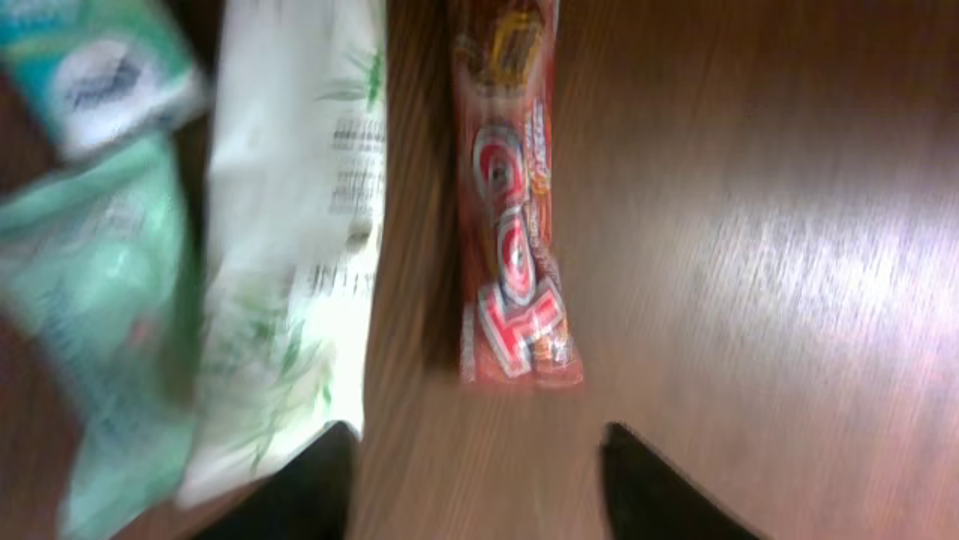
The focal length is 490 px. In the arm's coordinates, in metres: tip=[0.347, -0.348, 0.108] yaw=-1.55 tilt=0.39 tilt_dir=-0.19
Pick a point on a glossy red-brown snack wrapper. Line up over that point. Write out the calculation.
Glossy red-brown snack wrapper: pixel (517, 353)
Spot straight below the gripper: (453, 337)
Error right in the picture ≈ 0.023 m
Error up in the picture ≈ 0.000 m
Picture right, in the arm's axes = (cos(yaw), sin(yaw)) = (cos(-1.55), sin(-1.55)) = (0.021, -1.000)
Picture up, in the arm's axes = (-sin(yaw), cos(yaw)) = (1.000, 0.021)
Move = error right × picture right + error up × picture up = 0.023 × (0.021, -1.000) + 0.000 × (1.000, 0.021) = (0.000, -0.023) m
Target = tip + move = (0.347, -0.348) + (0.000, -0.023) = (0.347, -0.371) m
Length of the move = √(0.000² + (-0.023)²) = 0.023 m
Already lined up (within 0.02 m)? 0.023 ≥ 0.02, so no
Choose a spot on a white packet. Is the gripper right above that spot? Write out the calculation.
White packet: pixel (297, 159)
Spot straight below the gripper: (453, 337)
Error right in the picture ≈ -0.054 m
Error up in the picture ≈ 0.067 m
Picture right, in the arm's axes = (cos(yaw), sin(yaw)) = (cos(-1.55), sin(-1.55)) = (0.021, -1.000)
Picture up, in the arm's axes = (-sin(yaw), cos(yaw)) = (1.000, 0.021)
Move = error right × picture right + error up × picture up = -0.054 × (0.021, -1.000) + 0.067 × (1.000, 0.021) = (0.066, 0.055) m
Target = tip + move = (0.347, -0.348) + (0.066, 0.055) = (0.413, -0.293) m
Length of the move = √(0.066² + 0.055²) = 0.086 m
Lined up (within 0.02 m)? 0.086 ≥ 0.02, so no
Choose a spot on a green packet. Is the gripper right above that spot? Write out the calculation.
Green packet: pixel (98, 276)
Spot straight below the gripper: (453, 337)
Error right in the picture ≈ -0.115 m
Error up in the picture ≈ 0.028 m
Picture right, in the arm's axes = (cos(yaw), sin(yaw)) = (cos(-1.55), sin(-1.55)) = (0.021, -1.000)
Picture up, in the arm's axes = (-sin(yaw), cos(yaw)) = (1.000, 0.021)
Move = error right × picture right + error up × picture up = -0.115 × (0.021, -1.000) + 0.028 × (1.000, 0.021) = (0.026, 0.116) m
Target = tip + move = (0.347, -0.348) + (0.026, 0.116) = (0.373, -0.232) m
Length of the move = √(0.026² + 0.116²) = 0.119 m
Lined up (within 0.02 m)? 0.119 ≥ 0.02, so no
